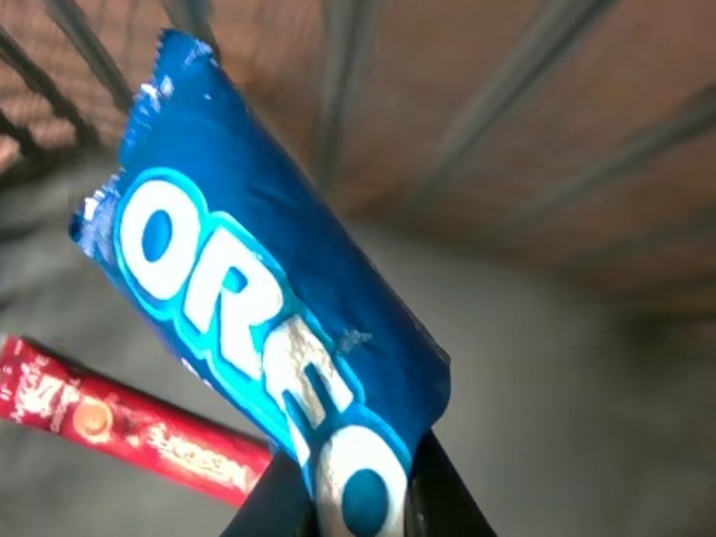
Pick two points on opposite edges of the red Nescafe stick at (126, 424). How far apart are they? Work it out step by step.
True size ≈ 2.9 cm
Edges: (113, 456), (140, 393)
Size in the image = sqrt((140 - 113)^2 + (456 - 393)^2) = 69 px
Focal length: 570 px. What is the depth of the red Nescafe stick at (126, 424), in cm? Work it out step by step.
Distance from the camera = focal length * true size / size in the image = 570 * 2.9 / 69 = 24.0 cm
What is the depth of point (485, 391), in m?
0.28
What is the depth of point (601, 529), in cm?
27.7
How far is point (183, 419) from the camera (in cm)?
25.8
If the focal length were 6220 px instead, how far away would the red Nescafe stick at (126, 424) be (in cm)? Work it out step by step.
Distance from the camera = focal length * true size / size in the image = 6220 * 2.9 / 69 = 261.4 cm
